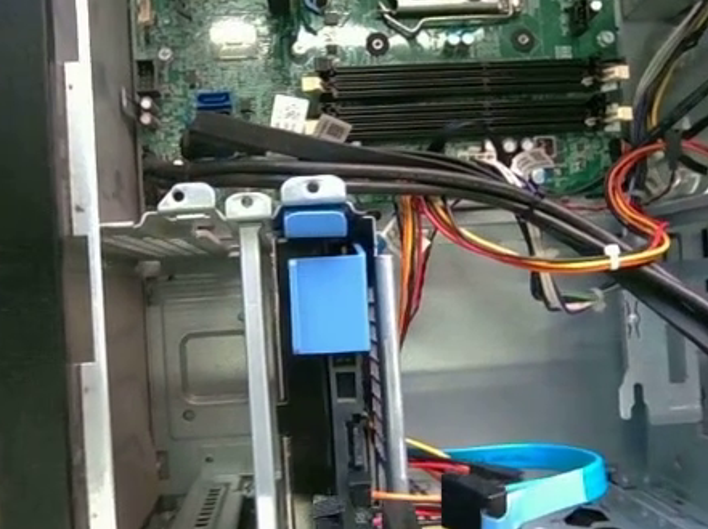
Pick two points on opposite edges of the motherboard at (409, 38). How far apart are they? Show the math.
Physical size ≈ 24.3 cm
Endpoints: (134, 38), (617, 38)
Size in the image = 617 - 134 = 483 px
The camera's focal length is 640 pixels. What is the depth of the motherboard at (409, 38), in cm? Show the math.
Distance from the camera = focal length * physical size / size in the image = 640 * 24.3 / 483 = 32.2 cm
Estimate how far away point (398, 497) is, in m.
0.16
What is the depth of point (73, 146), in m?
0.16
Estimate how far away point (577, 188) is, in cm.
32.1
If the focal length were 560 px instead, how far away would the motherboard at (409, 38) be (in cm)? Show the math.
Distance from the camera = focal length * physical size / size in the image = 560 * 24.3 / 483 = 28.2 cm
